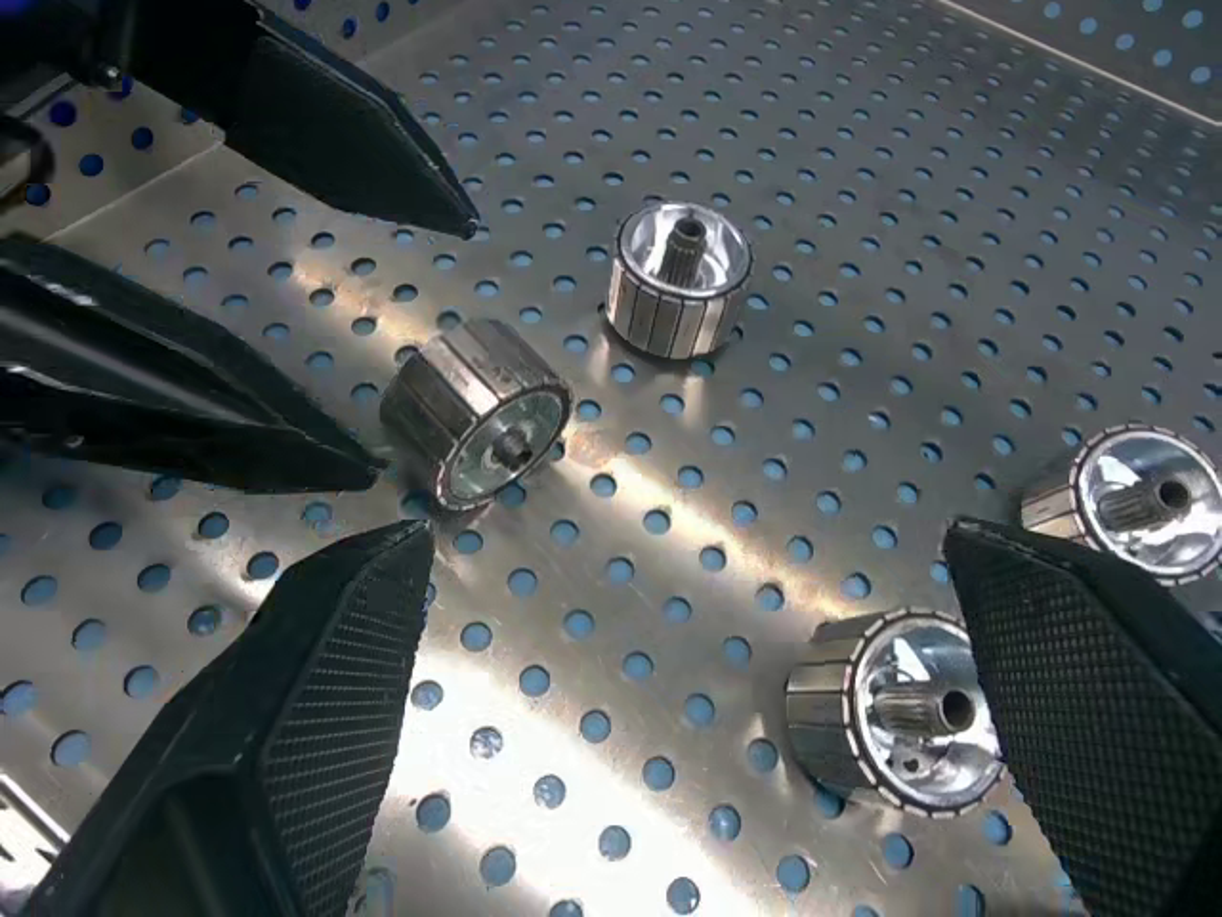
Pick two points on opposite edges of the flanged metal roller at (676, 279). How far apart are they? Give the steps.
Actual size ≈ 3.3 cm
Opposite edges: (616, 265), (742, 296)
Size in the image = sqrt((742 - 616)^2 + (296 - 265)^2) = 130 px
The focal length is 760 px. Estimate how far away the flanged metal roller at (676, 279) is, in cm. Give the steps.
Depth = focal length * actual size / size in the image = 760 * 3.3 / 130 = 19.3 cm
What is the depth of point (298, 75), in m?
0.144
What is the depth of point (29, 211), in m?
0.186
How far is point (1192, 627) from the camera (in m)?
0.069
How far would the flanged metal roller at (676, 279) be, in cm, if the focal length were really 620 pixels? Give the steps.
Depth = focal length * actual size / size in the image = 620 * 3.3 / 130 = 15.7 cm
